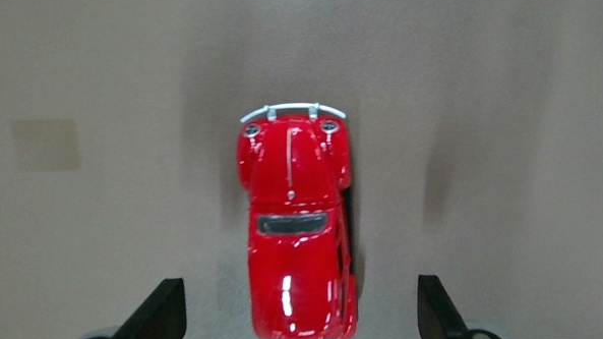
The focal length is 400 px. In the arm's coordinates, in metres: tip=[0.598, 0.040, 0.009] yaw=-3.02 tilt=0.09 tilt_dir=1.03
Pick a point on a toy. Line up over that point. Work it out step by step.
Toy: at (295, 234)
Where the gripper would land: (303, 284)
Error right in the picture ≈ -0.001 m
Error up in the picture ≈ 0.027 m
Picture right, in the arm's axes = (cos(yaw), sin(yaw)) = (cos(-3.02), sin(-3.02)) = (-0.993, -0.121)
Picture up, in the arm's axes = (-sin(yaw), cos(yaw)) = (0.121, -0.993)
Move = error right × picture right + error up × picture up = -0.001 × (-0.993, -0.121) + 0.027 × (0.121, -0.993) = (0.004, -0.027) m
New position = tip + move = (0.598, 0.040) + (0.004, -0.027) = (0.602, 0.013) m
Length of the move = √(0.004² + (-0.027)²) = 0.027 m
Lined up already (within 0.02 m)? 0.027 ≥ 0.02, so no
